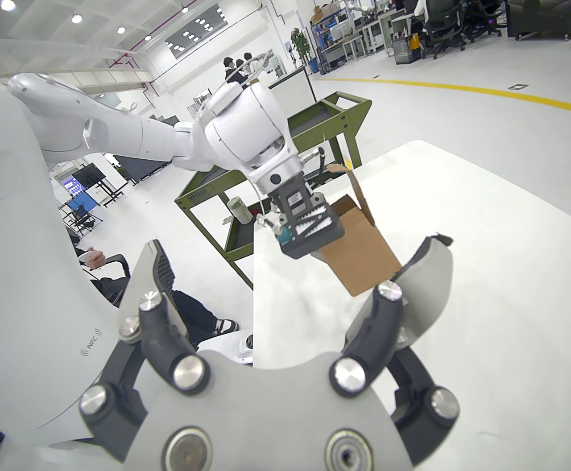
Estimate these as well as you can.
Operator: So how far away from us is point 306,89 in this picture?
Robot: 1.55 meters
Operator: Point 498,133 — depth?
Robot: 1.39 meters
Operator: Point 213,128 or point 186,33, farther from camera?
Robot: point 186,33
